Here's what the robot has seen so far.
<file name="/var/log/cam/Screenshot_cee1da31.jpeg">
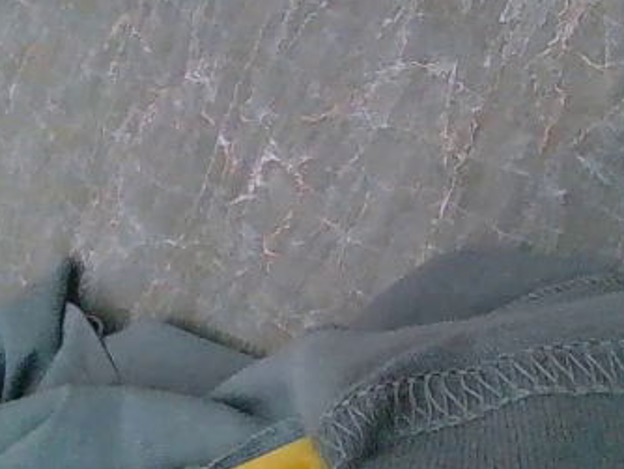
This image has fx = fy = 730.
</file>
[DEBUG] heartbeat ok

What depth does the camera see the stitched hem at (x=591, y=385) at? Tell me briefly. Its depth is about 7.8 centimeters.
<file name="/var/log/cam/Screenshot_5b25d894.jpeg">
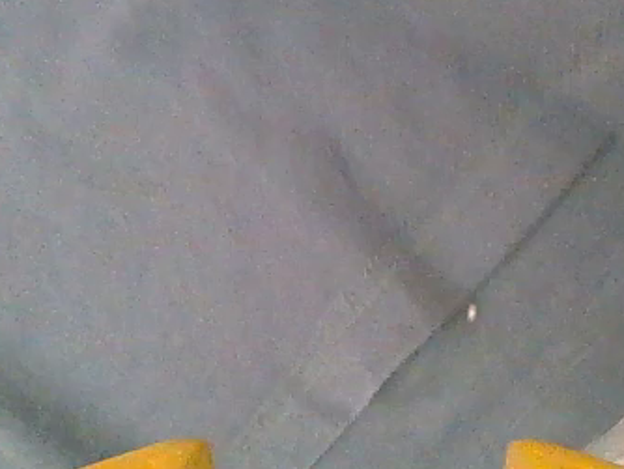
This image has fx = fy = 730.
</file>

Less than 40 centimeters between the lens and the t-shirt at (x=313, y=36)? Yes
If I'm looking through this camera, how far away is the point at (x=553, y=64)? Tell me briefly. The camera is 14.2 centimeters from the point at (x=553, y=64).
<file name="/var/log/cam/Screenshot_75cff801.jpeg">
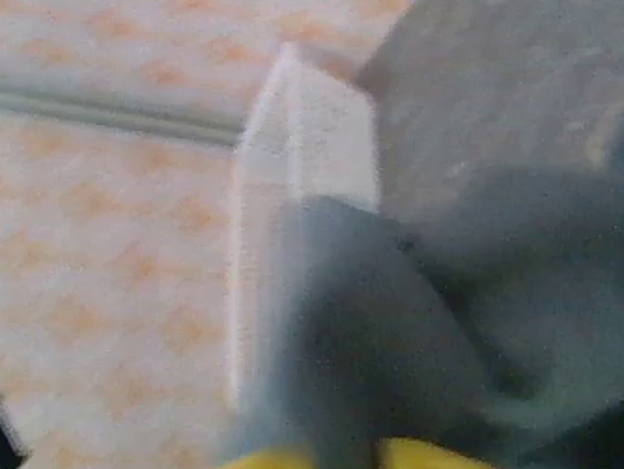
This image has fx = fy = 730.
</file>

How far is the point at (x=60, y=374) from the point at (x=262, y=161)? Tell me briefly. Roughly 34.5 centimeters.
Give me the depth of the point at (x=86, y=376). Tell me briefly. Maybe 80.7 centimeters.
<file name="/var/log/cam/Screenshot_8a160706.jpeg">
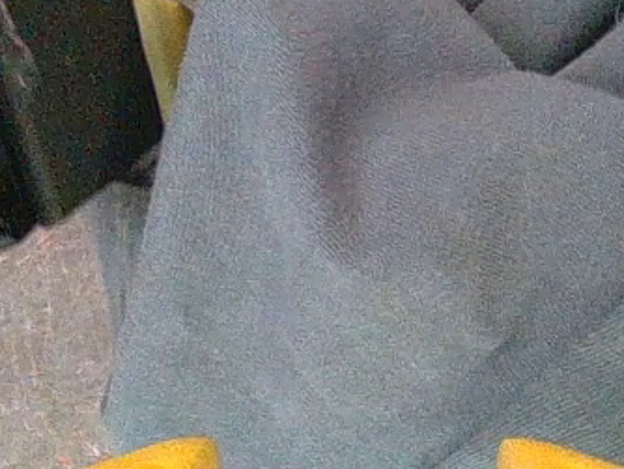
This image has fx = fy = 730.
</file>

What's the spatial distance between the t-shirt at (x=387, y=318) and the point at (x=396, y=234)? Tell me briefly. Approximately 1.4 centimeters.
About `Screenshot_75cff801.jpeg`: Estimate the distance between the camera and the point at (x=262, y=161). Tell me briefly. Its depth is about 93.8 centimeters.
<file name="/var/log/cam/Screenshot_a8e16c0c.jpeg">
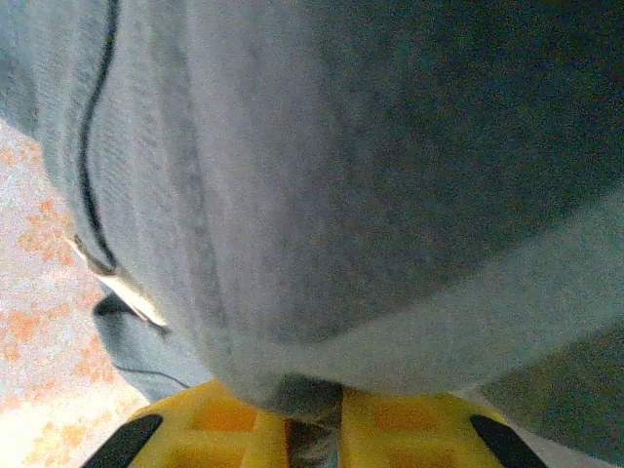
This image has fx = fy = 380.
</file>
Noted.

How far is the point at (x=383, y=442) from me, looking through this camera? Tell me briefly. Roughly 5.7 centimeters from the viewpoint.
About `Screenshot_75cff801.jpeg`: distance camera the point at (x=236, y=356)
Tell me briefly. Estimated at 84.9 centimeters.
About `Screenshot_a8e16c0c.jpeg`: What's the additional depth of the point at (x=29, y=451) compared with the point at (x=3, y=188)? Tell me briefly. Around 7.4 centimeters deeper.
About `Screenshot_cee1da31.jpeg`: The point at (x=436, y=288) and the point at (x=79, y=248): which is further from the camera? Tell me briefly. The point at (x=79, y=248), I'd say.
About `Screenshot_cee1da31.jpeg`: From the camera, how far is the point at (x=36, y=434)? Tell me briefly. I'd estimate 29.1 centimeters.
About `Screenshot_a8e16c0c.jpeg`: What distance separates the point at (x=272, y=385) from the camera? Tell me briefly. About 6.1 centimeters from the camera.
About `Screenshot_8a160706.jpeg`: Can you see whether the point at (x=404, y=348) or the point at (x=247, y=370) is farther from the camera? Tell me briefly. The point at (x=247, y=370) is more distant.
